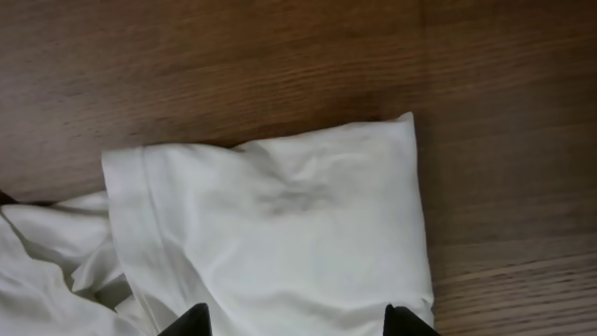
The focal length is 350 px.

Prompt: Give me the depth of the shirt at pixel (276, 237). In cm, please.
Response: 22.0

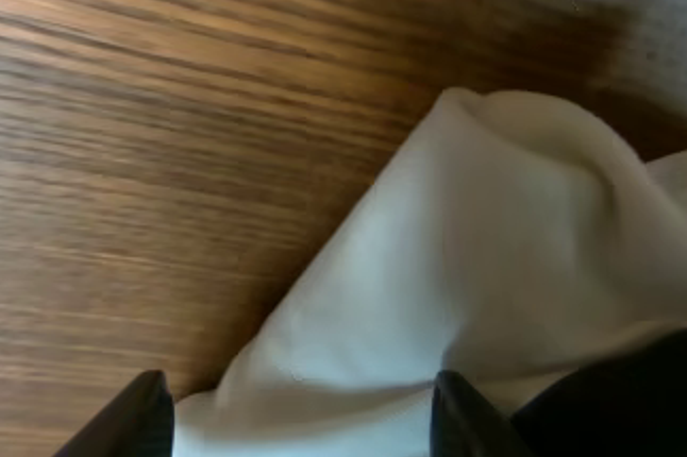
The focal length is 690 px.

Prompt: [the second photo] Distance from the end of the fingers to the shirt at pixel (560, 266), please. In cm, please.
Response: 4.4

